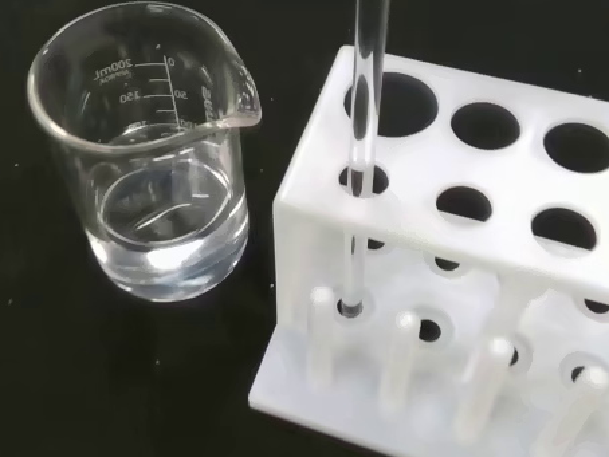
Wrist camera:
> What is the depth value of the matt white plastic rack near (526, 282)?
Somewhere near 235 mm.
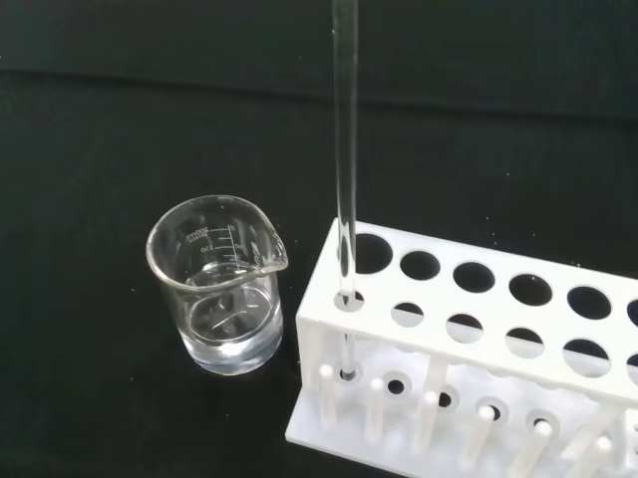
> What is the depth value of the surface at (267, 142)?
Somewhere near 522 mm.
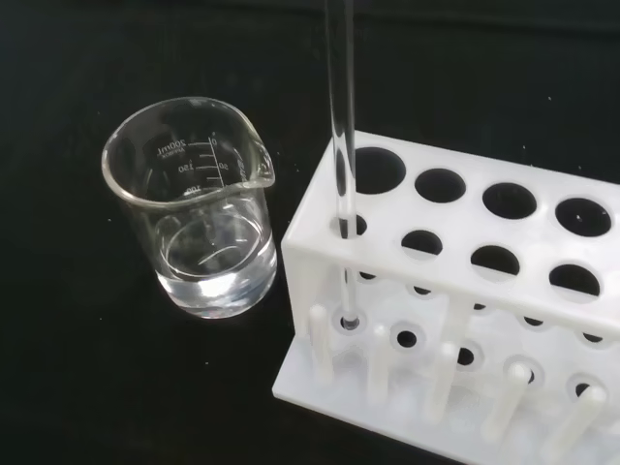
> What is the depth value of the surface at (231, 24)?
Somewhere near 479 mm.
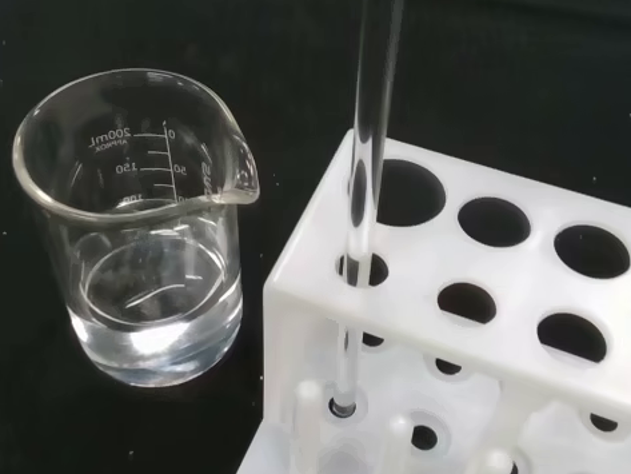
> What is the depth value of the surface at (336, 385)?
Somewhere near 284 mm.
